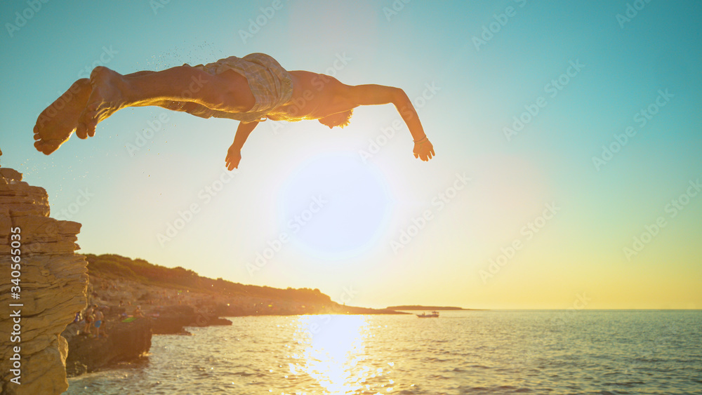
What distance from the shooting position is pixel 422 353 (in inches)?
1436

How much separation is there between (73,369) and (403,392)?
1431cm

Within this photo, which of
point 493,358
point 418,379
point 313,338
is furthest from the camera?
point 313,338

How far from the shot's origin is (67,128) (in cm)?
307

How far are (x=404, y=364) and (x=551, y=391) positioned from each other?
35.7ft

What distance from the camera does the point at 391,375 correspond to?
81.0 ft

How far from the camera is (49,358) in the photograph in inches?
238

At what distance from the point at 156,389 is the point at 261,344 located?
83.2 feet

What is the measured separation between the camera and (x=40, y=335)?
5.93 meters

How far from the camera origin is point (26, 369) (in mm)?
5863

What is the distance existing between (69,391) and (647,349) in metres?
48.1

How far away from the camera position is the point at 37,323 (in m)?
5.86

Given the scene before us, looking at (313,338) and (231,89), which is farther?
(313,338)

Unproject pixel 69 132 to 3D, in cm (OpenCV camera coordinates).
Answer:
(-211, -48, 313)

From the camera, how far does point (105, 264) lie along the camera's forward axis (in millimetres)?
78062

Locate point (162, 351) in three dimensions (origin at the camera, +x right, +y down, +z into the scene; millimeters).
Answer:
(-14008, 11425, 31094)

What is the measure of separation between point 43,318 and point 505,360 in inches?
1277

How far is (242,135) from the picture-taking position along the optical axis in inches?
188

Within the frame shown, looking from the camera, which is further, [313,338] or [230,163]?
[313,338]

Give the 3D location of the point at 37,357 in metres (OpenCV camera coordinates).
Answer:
(-4.47, 2.28, 5.97)

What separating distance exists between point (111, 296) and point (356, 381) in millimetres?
43429

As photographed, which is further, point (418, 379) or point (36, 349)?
point (418, 379)

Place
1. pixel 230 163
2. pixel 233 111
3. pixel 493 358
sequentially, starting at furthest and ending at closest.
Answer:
1. pixel 493 358
2. pixel 230 163
3. pixel 233 111
